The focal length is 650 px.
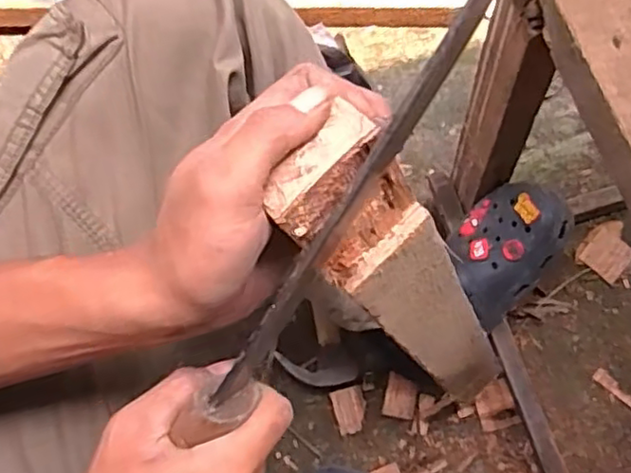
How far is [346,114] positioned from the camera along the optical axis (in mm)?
269

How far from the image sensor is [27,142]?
37.6 centimetres

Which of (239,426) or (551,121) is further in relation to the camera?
(551,121)

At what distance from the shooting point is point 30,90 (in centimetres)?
37.2

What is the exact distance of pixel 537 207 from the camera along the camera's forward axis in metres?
0.63

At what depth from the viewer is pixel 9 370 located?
308 millimetres

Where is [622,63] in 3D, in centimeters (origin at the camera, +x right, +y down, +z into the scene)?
(19.2, -10.9, 39.1)

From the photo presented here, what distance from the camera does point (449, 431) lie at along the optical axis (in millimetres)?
727

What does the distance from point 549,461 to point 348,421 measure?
22.1cm

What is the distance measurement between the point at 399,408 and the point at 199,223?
0.54 meters

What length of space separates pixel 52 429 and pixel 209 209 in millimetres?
225

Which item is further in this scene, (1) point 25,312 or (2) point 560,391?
(2) point 560,391

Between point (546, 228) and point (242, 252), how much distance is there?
17.73 inches

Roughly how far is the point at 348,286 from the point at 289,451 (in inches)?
18.48

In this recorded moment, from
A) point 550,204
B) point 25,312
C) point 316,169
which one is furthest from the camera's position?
point 550,204

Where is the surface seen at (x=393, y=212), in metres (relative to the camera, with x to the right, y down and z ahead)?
(0.037, -0.011, 0.307)

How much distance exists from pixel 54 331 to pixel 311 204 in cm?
12.9

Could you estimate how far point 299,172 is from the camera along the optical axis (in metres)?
0.26

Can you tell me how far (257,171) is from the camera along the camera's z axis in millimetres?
254

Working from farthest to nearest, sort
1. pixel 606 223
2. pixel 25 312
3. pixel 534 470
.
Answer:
pixel 606 223
pixel 534 470
pixel 25 312

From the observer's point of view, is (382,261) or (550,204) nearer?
(382,261)

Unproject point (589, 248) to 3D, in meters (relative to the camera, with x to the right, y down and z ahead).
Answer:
(0.350, 0.016, 0.801)

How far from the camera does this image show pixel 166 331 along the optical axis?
289mm
